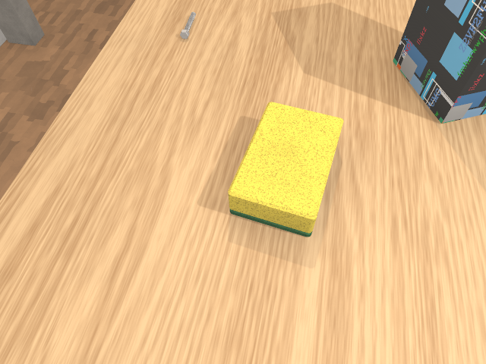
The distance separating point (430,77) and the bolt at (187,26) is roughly 0.268 m.
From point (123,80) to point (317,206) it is 0.253 m.
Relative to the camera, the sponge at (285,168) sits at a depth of 0.280 m.
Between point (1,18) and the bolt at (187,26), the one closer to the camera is the bolt at (187,26).
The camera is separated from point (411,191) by 0.304 m.
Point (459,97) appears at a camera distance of 0.317 m.
